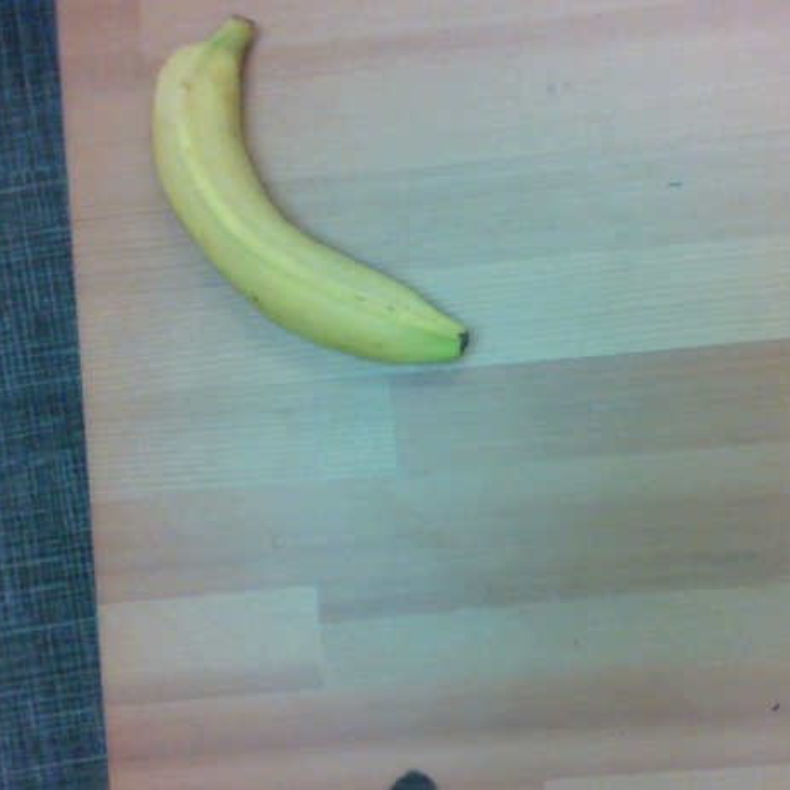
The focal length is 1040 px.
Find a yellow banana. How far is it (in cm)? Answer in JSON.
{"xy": [283, 259], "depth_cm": 41.3}
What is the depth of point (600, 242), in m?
0.431
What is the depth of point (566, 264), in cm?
43.1
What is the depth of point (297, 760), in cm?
43.3
